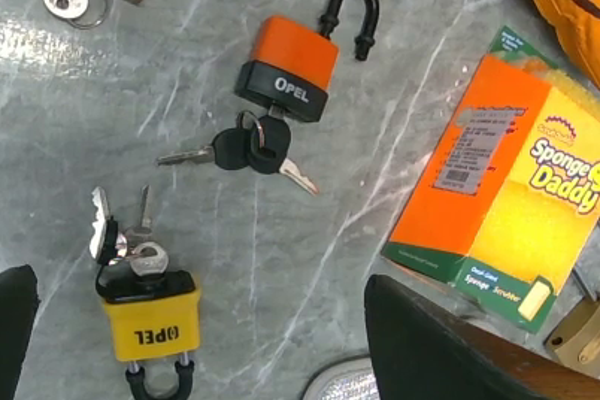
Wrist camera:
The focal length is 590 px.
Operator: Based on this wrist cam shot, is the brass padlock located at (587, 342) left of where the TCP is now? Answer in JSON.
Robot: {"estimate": false}
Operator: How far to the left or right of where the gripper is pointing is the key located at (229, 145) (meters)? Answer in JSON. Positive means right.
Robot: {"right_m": 0.008}
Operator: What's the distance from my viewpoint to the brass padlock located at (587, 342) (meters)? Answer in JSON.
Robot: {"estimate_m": 0.403}
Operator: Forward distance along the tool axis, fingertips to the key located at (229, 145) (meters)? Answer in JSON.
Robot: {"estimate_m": 0.143}
